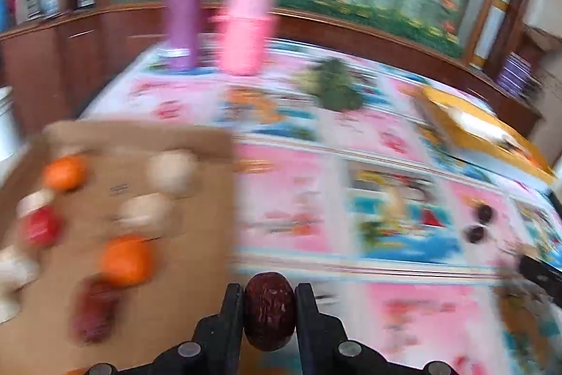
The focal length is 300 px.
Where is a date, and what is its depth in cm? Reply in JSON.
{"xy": [270, 310], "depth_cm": 11.2}
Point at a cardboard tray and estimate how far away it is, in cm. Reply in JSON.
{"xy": [184, 141], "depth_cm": 25.6}
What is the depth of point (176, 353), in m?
0.077
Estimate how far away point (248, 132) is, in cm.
32.3
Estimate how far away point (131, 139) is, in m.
0.252
